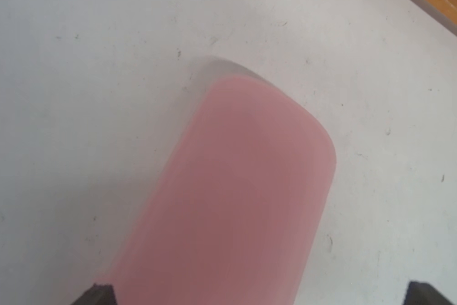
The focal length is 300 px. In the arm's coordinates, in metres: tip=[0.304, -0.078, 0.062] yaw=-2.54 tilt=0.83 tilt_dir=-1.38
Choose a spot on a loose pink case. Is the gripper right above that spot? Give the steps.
Loose pink case: at (236, 204)
Spot straight below the gripper: (204, 266)
Gap right in the picture ≈ 0.016 m
Gap up in the picture ≈ 0.024 m
Picture right, in the arm's axes = (cos(yaw), sin(yaw)) = (cos(-2.54), sin(-2.54)) = (-0.824, -0.566)
Picture up, in the arm's axes = (-sin(yaw), cos(yaw)) = (0.566, -0.824)
Move = gap right · picture right + gap up · picture up = 0.016 · (-0.824, -0.566) + 0.024 · (0.566, -0.824) = (0.000, -0.029) m
New position = tip + move = (0.304, -0.078) + (0.000, -0.029) = (0.304, -0.107) m
Length of the move = √(0.000² + (-0.029)²) = 0.029 m
Lined up (within 0.02 m)? 0.029 ≥ 0.02, so no
